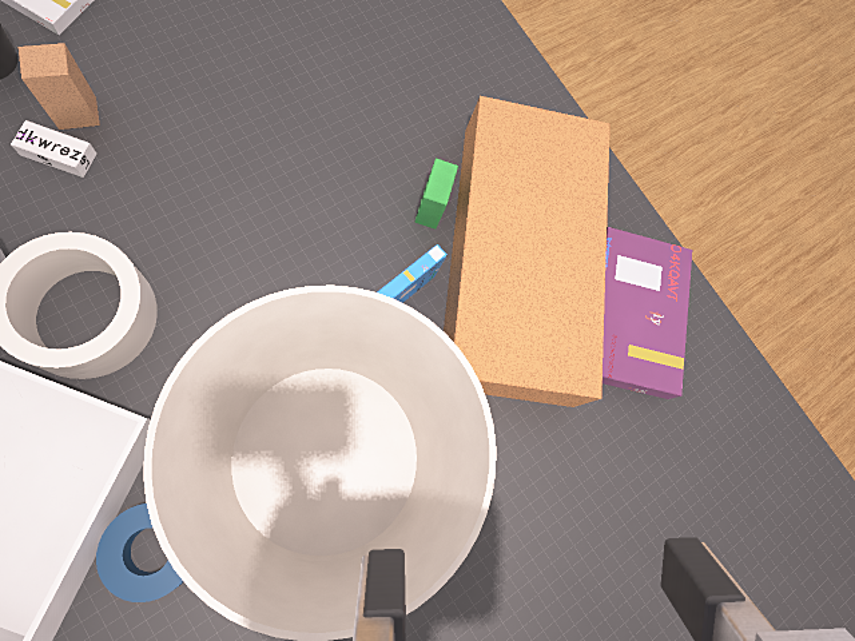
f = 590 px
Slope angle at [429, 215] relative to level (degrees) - 90 degrees
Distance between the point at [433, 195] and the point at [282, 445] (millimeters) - 239mm
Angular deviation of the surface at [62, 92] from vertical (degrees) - 0 degrees
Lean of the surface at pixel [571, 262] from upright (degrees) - 90 degrees
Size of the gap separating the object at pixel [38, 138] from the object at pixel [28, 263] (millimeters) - 71mm
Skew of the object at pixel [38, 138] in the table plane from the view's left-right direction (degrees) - 17 degrees
